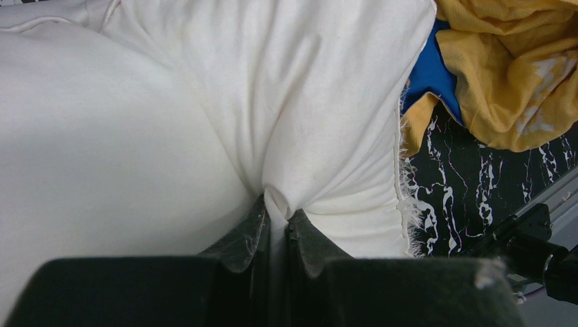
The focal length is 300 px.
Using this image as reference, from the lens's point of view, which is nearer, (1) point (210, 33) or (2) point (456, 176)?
(1) point (210, 33)

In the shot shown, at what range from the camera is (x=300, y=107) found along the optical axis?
0.476ft

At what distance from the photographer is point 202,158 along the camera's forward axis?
176 mm

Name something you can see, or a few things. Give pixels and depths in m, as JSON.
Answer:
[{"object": "pillow", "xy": [204, 102], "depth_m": 0.174}]

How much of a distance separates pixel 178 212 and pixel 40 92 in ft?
0.315

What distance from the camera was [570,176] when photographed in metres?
0.508

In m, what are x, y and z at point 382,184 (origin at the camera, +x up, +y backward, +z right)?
(-0.011, -0.182, 0.061)

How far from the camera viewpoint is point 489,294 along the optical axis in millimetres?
30

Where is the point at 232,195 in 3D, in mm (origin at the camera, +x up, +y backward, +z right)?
(-18, -181, -32)

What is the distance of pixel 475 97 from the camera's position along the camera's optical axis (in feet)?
1.060

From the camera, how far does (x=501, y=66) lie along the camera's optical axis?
338 mm

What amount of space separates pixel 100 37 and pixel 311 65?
12.6 cm

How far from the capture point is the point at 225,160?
18.1 cm

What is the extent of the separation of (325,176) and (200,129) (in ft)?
0.269

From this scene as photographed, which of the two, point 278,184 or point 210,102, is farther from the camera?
point 210,102

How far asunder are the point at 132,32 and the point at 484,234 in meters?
0.511

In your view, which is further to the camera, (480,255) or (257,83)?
(480,255)

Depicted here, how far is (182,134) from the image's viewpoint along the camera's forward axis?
173 mm
